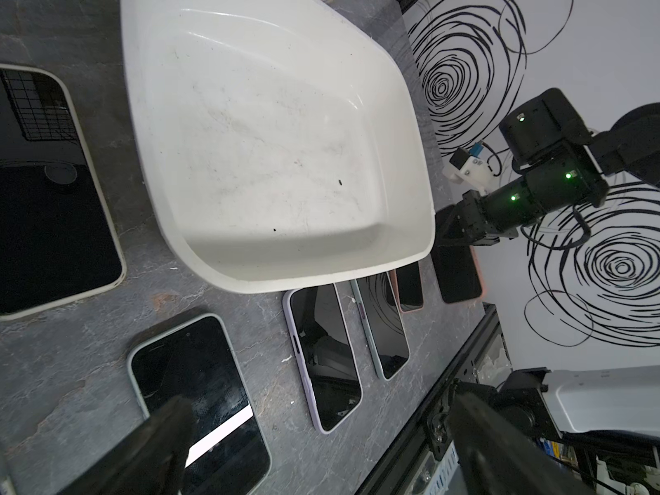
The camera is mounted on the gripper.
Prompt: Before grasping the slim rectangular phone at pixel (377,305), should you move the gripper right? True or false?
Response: true

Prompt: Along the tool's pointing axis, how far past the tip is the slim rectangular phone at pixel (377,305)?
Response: 0.252 metres

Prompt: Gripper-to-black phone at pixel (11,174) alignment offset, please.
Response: 0.197 metres to the left, 0.049 metres up

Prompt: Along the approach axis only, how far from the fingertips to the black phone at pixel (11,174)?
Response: 0.115 metres

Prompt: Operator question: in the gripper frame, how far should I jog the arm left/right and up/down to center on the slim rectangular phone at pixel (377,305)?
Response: 0.079 metres to the right, 0.152 metres down

